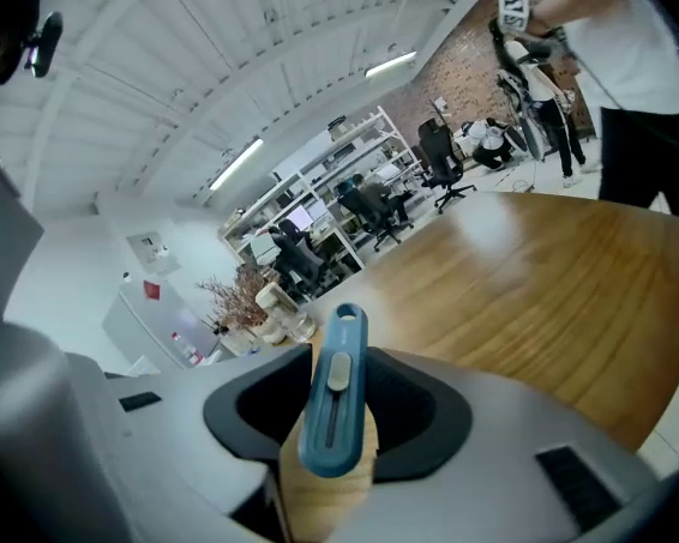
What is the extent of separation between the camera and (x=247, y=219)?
3303mm

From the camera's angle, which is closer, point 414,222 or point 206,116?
point 206,116

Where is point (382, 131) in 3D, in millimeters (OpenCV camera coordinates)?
(846, -2802, 2973)

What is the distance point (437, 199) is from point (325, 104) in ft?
9.346

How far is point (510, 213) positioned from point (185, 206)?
407.8 centimetres

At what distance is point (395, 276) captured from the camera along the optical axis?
41.8 cm

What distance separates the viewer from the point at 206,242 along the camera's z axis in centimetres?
272.8

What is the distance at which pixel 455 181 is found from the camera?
1889mm

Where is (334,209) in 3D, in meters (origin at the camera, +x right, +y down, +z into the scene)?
(-0.101, -1.119, 3.128)

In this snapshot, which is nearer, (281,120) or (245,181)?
(281,120)

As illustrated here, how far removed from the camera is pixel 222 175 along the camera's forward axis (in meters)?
2.408

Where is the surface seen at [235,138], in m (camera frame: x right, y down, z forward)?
(-1.776, -2.210, 2.362)

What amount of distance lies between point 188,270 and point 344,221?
2521 millimetres

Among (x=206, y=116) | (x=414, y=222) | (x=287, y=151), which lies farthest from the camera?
(x=287, y=151)

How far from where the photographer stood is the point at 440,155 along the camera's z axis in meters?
1.753

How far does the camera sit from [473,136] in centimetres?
195.3

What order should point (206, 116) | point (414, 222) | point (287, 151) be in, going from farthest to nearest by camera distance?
point (287, 151)
point (414, 222)
point (206, 116)

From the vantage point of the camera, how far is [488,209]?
1.157 ft

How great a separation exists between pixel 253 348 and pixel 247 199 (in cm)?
384.8

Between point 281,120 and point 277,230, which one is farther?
point 281,120

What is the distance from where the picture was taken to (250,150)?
230.9 centimetres

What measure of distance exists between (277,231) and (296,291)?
0.785 meters

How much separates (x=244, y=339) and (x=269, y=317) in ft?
0.497
